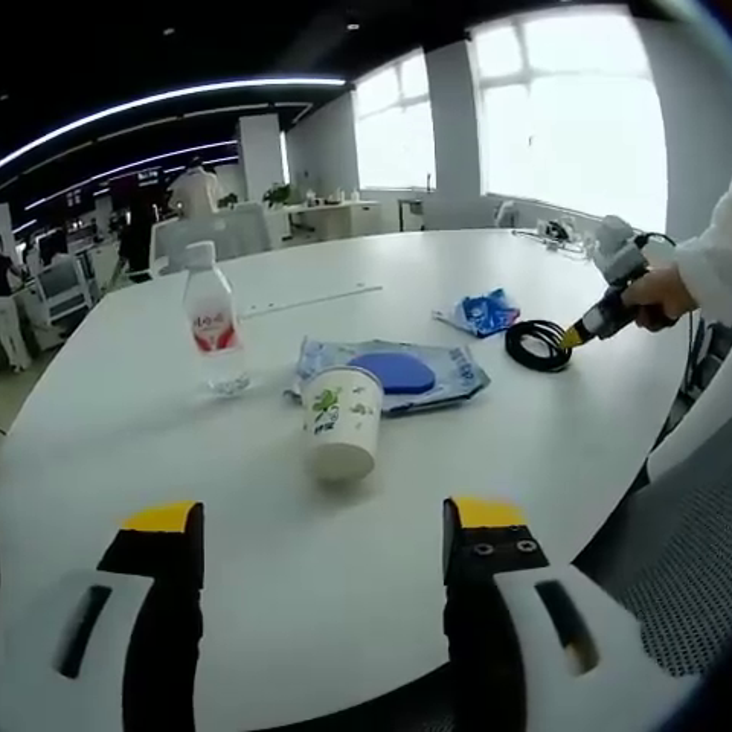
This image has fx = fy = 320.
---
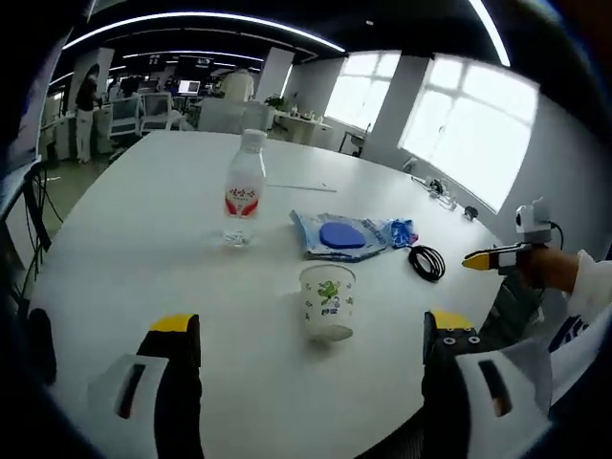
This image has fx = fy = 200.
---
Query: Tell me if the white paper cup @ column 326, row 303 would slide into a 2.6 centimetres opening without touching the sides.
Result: no
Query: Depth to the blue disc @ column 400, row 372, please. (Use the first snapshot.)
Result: 35.9 centimetres
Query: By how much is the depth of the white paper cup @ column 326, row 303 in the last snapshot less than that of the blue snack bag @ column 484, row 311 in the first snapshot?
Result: 26.8 centimetres
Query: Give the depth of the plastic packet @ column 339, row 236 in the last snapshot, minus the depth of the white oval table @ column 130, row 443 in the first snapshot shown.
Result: 9.8 centimetres
